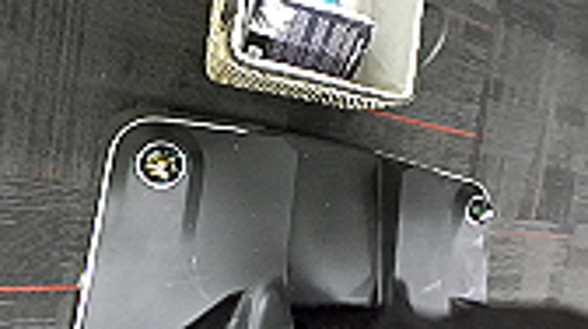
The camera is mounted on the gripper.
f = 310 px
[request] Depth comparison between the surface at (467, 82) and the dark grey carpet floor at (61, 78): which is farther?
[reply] the surface at (467, 82)
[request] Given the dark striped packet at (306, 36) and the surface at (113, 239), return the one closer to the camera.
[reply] the surface at (113, 239)
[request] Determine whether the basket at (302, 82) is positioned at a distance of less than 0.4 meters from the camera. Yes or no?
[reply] no
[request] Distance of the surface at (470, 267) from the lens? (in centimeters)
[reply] ~57.9 centimeters
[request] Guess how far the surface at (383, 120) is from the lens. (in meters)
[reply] ~0.831 meters
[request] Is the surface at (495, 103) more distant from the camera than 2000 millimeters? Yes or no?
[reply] no
